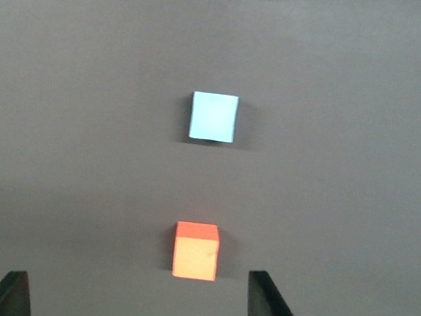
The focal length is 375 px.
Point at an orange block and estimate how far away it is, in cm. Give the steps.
Location: (195, 250)
Opposite edges: (192, 278), (199, 223)
Size in pixels = sqrt((199 - 192)^2 + (278 - 223)^2) = 55 px
True size: about 8.2 cm
Depth = focal length * true size / size in pixels = 375 * 8.2 / 55 = 55.9 cm
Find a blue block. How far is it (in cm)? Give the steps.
Location: (215, 115)
Opposite edges: (210, 142), (216, 93)
Size in pixels = sqrt((216 - 210)^2 + (142 - 93)^2) = 49 px
True size: about 6.8 cm
Depth = focal length * true size / size in pixels = 375 * 6.8 / 49 = 52.0 cm
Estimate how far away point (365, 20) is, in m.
0.518
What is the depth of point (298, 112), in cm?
54.8
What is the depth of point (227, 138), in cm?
52.1
